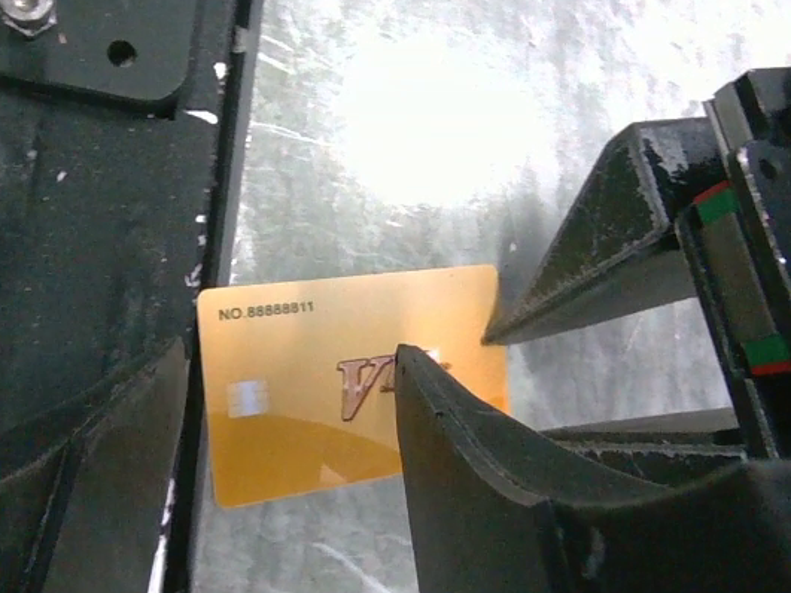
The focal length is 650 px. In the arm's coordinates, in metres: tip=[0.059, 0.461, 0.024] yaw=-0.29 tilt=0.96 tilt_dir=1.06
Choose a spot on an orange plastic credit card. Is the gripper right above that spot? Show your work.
Orange plastic credit card: at (297, 337)
Where the gripper would land: (270, 356)
Offset right in the image ≈ 0.007 m
Offset up in the image ≈ 0.004 m
Image right, in the arm's axes = (cos(yaw), sin(yaw)) = (cos(-0.29), sin(-0.29)) = (0.958, -0.286)
Image up, in the arm's axes = (-sin(yaw), cos(yaw)) = (0.286, 0.958)
Move = offset right · image right + offset up · image up = 0.007 · (0.958, -0.286) + 0.004 · (0.286, 0.958) = (0.008, 0.002) m
Target = tip + move = (0.059, 0.461) + (0.008, 0.002) = (0.067, 0.463) m
Distance to move = √(0.008² + 0.002²) = 0.008 m
Lined up (within 0.02 m)? 0.008 < 0.02, so yes
